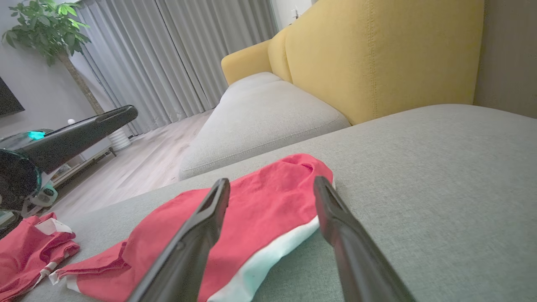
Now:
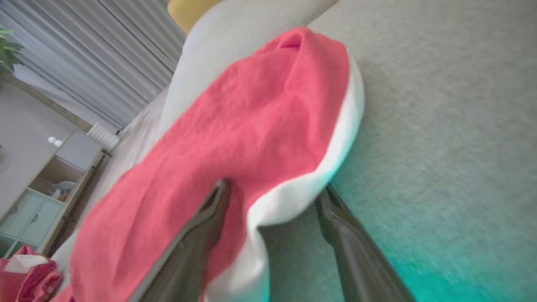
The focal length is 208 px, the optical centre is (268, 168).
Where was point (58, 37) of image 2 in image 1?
[122, 44]
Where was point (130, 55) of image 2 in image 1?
[174, 81]
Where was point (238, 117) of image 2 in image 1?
[268, 191]
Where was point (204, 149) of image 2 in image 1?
[248, 202]
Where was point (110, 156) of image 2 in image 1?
[114, 155]
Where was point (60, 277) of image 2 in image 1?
[79, 247]
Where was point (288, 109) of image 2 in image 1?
[294, 198]
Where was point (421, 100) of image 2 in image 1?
[357, 216]
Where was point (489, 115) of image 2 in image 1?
[379, 233]
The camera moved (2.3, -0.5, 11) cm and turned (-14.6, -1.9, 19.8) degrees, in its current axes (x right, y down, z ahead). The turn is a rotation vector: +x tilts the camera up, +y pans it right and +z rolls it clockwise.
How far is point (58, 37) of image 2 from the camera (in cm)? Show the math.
Same point in image 1: (122, 44)
Lens distortion: too large to triangulate
Estimated depth ≈ 256.0 cm
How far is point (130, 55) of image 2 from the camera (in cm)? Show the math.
Same point in image 1: (174, 81)
Lens distortion: small
With the camera's turn undone = (174, 81) rotated by (14.6, 1.9, -19.8) degrees = (134, 56)
Shift in x = 134 − 130 = 4 px, too small to triangulate
Estimated depth ≈ 293.2 cm
